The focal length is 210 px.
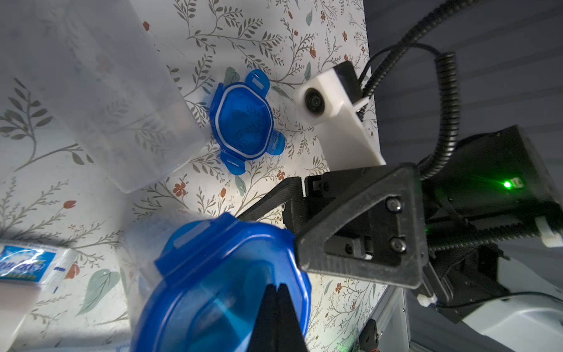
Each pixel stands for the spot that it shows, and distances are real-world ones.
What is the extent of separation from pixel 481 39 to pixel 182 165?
0.562 metres

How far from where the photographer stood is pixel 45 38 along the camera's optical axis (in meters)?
0.142

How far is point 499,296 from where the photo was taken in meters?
0.174

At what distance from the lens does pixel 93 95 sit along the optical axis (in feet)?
0.526

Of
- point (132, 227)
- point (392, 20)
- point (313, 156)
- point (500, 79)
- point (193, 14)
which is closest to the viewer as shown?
point (132, 227)

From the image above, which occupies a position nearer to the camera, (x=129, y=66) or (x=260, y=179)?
(x=129, y=66)

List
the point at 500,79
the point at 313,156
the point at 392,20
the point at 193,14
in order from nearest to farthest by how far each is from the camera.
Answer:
1. the point at 193,14
2. the point at 313,156
3. the point at 500,79
4. the point at 392,20

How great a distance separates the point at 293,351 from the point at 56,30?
0.783ft

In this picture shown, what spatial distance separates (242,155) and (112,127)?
0.408 ft

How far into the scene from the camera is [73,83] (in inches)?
5.99

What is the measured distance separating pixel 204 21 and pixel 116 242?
0.726 feet

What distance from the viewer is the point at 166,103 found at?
0.197 m

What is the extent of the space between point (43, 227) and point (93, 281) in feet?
0.171

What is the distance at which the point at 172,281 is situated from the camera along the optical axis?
0.228ft

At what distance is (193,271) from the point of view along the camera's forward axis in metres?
0.074

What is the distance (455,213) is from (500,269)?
0.273 feet

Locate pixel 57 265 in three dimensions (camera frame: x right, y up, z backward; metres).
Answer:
(-0.161, -0.060, -0.143)

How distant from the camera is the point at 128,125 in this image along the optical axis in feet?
0.578

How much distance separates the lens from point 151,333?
0.066m

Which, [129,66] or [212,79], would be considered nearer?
[129,66]

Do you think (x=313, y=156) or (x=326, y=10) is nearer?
(x=313, y=156)

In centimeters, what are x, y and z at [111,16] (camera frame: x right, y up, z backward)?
(-14.1, 12.4, -16.7)

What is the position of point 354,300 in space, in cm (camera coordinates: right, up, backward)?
(15.0, -24.3, -44.5)
